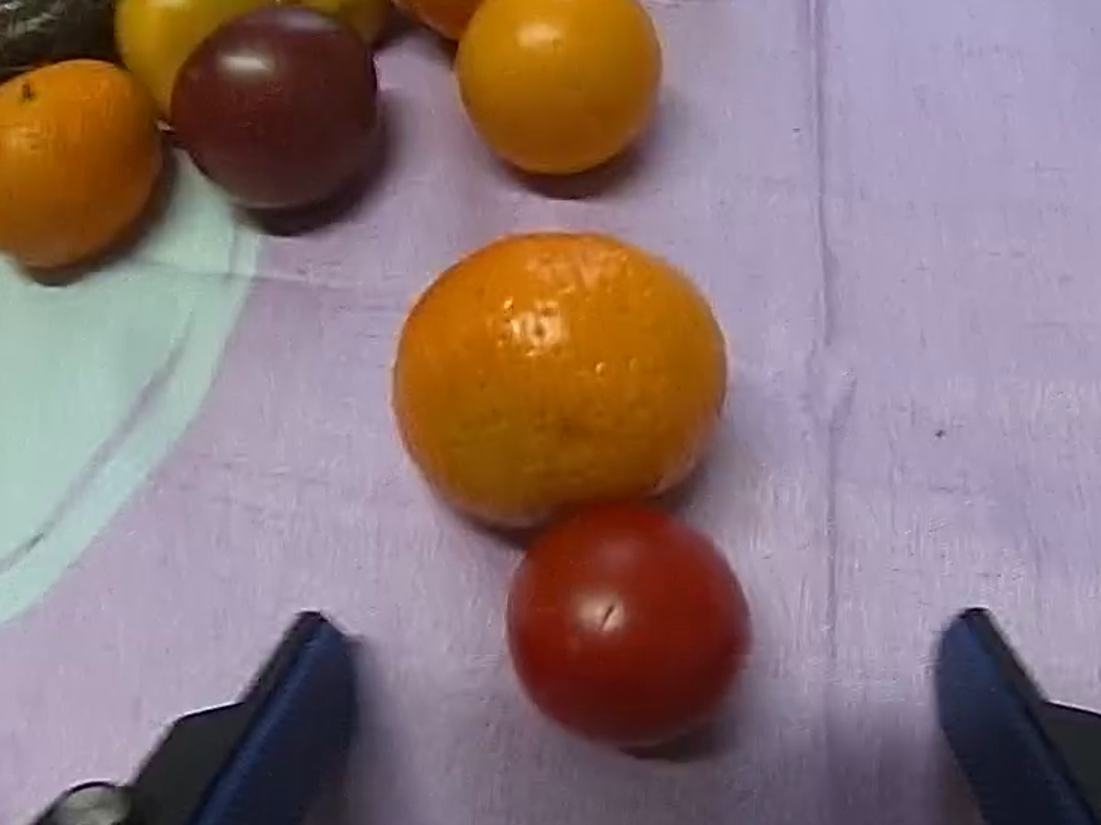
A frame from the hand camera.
Grasp planning: width of the orange at 554,365?
(1) 4.2 cm
(2) 9.0 cm
(3) 19.4 cm

(1) 4.2 cm

I want to know how far the orange at 554,365 is from the small red tomato at 629,620.
(1) 3.0 cm
(2) 6.1 cm
(3) 1.5 cm
(4) 0.7 cm

(1) 3.0 cm

How much is the width of the small red tomato at 629,620?
(1) 2.8 cm
(2) 1.7 cm

(1) 2.8 cm

